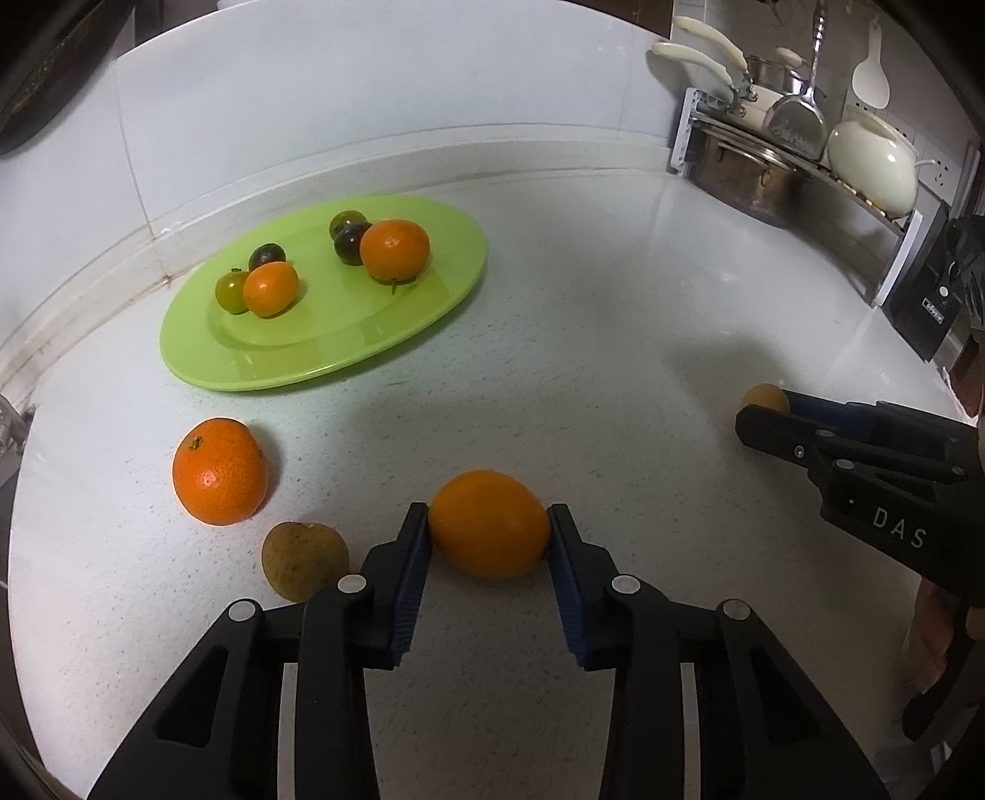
> Is a leftward move in the image the correct choice for getting from the orange at (487, 520) to the green tomato at (231, 284)?
A. yes
B. no
A. yes
> If a scanner read this picture from top to bottom, which of the orange at (487, 520) or the dark fruit at (346, 242) would get scanned last?
A. the dark fruit
B. the orange
B. the orange
